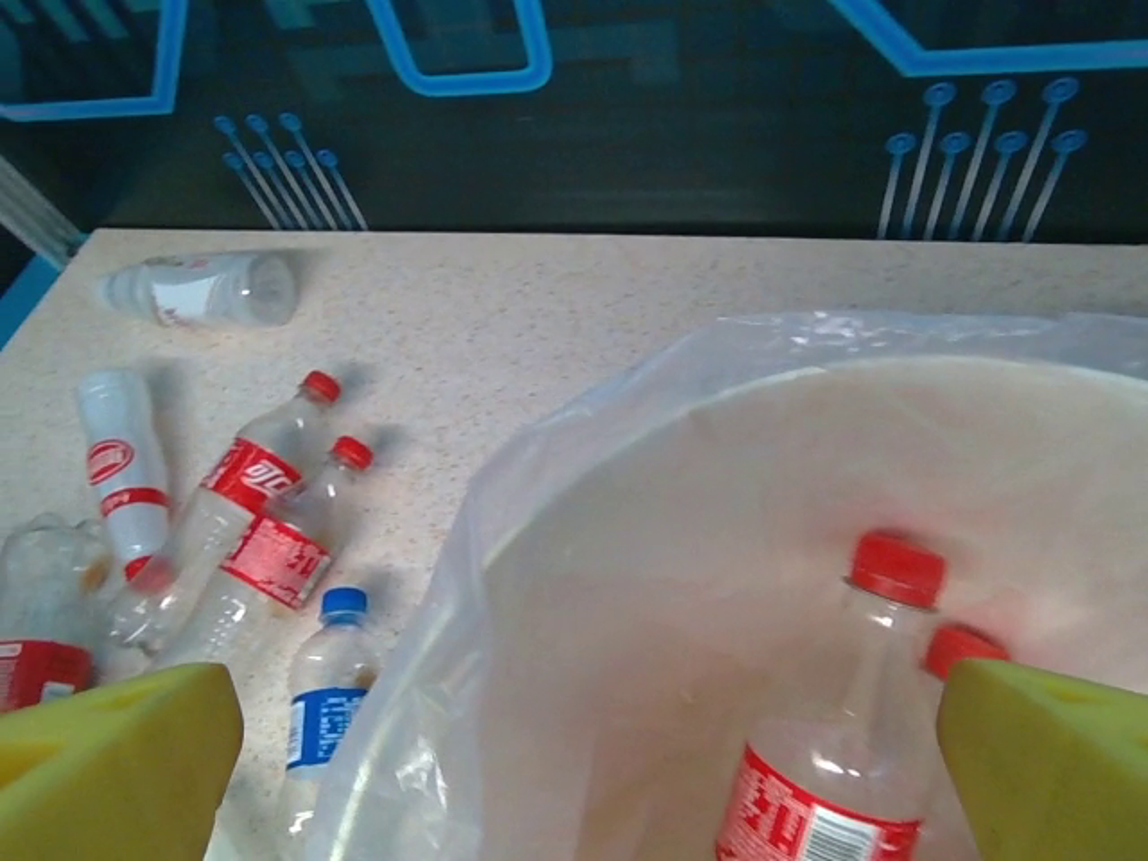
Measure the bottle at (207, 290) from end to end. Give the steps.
Physical size ≈ 19.9 cm
Edges: (97, 290), (296, 290)
Size in the image = 296 - 97 = 199 px
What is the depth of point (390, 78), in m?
0.570
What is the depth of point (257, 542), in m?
0.477
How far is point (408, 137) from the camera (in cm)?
61.6
